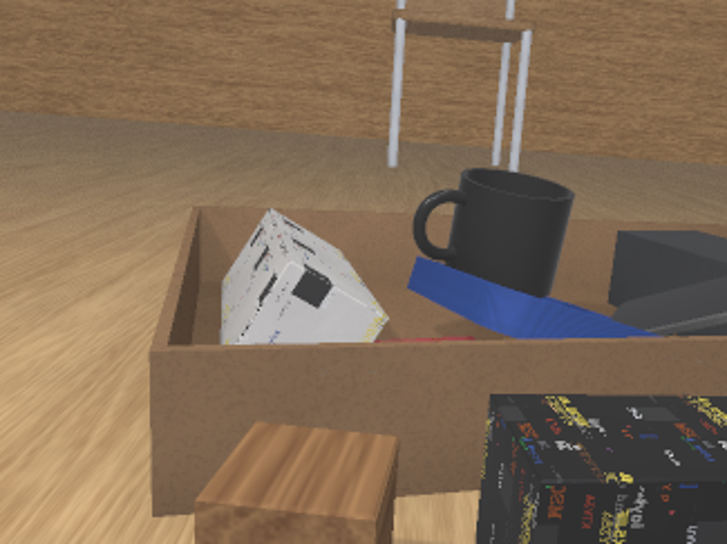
If I drew a straight line from the box at <296, 292> to the point at <470, 256>, how long would it be (cm)? Roughly is fine. Just the number.
Answer: 17
Depth of the point at <470, 256> from the viewer (cm)? Roughly is fine. Just the number.
Answer: 51
What's the distance from my viewpoint to the box at <296, 292> (cm)? Roughly is fine. Just the number.
Answer: 38
Depth to the point at <699, 249>, please. I need it in cm. Roughly is fine. Just the number.
Answer: 59
Checking: how far is the point at <499, 336> from my camera right now (cm)? Roughly is fine. Just the number.
Answer: 57
Between the point at <195, 386> and the point at <578, 265>, which is further from where the shot was taken?
Answer: point at <578, 265>
i need the depth for the point at <356, 254>
I need it in cm. Roughly is fine. Just the number.
Answer: 71
Depth reading at the point at <435, 222> (cm)? Roughly is fine. Just the number.
Answer: 72
